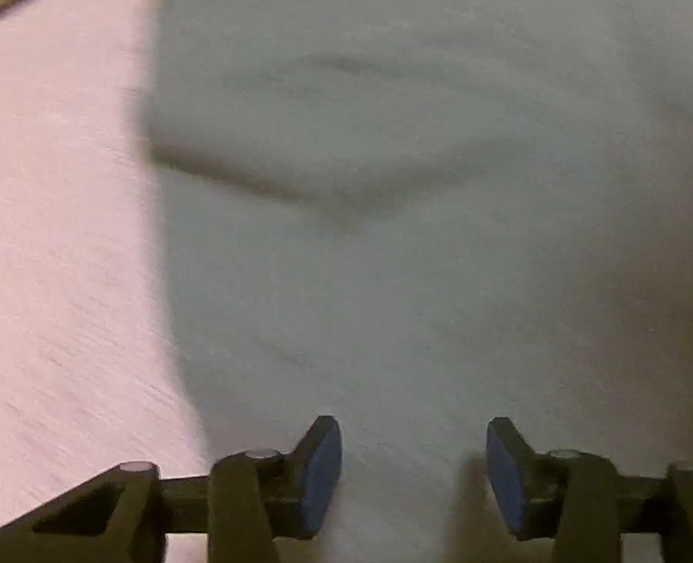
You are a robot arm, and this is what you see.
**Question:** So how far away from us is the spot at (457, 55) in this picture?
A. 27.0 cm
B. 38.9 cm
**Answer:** A

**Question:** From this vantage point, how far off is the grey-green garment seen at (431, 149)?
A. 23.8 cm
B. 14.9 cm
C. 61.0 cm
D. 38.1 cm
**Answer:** A

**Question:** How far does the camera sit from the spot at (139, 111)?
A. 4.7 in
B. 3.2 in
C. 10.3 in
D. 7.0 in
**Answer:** C

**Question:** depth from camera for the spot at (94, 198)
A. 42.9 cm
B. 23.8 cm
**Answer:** B

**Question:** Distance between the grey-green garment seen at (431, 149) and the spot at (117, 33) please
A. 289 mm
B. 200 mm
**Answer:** B

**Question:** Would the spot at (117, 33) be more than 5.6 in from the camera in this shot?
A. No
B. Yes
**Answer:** B

